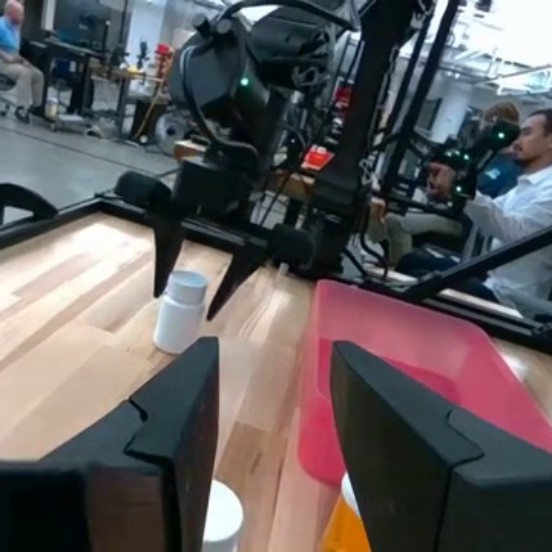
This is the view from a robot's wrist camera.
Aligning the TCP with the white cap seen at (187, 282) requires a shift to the left.
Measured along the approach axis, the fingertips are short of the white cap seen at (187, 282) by 327 millimeters.
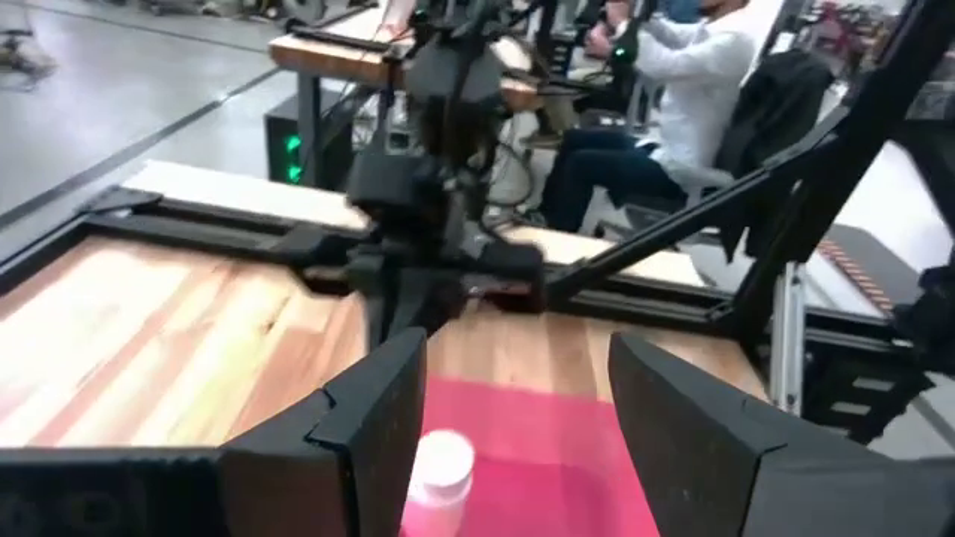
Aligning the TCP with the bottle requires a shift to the left.
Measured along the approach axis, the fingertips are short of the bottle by 120 millimeters.
